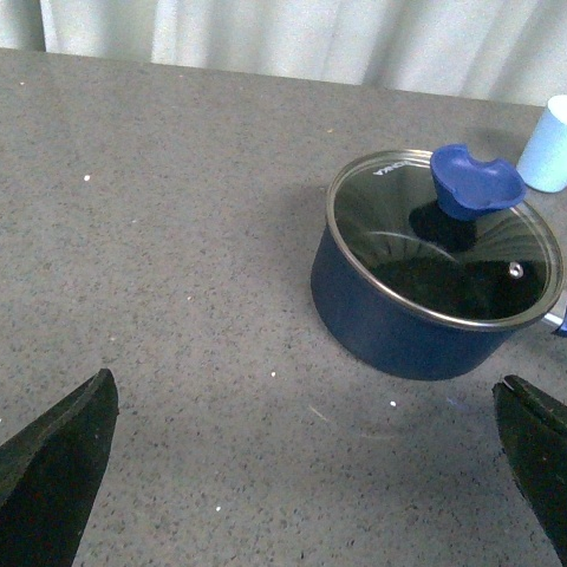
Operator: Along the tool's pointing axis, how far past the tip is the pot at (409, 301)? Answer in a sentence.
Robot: In the gripper's forward direction, the gap from the tips to the pot measures 162 millimeters.
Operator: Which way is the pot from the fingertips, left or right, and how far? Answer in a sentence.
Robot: Relative to the jaws, the side-to-side position of the pot is 82 millimeters right.
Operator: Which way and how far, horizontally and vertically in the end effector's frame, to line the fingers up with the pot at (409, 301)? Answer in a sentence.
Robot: In the gripper frame, pointing the fingers straight at the pot at (409, 301) calls for a shift of 82 millimeters right and 77 millimeters down.
